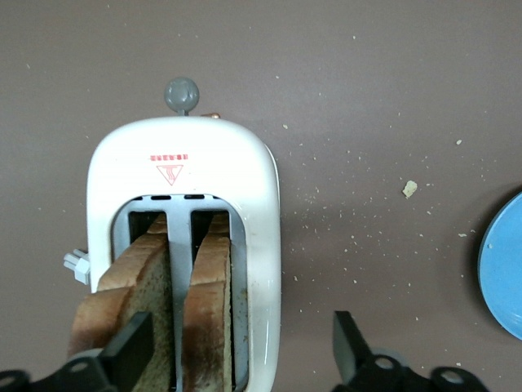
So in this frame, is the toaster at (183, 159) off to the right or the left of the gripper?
left
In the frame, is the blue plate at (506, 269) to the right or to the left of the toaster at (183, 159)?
right
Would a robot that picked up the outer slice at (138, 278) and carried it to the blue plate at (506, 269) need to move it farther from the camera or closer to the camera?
farther
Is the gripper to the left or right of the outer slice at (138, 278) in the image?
right
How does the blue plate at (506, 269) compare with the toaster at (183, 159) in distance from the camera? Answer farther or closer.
farther
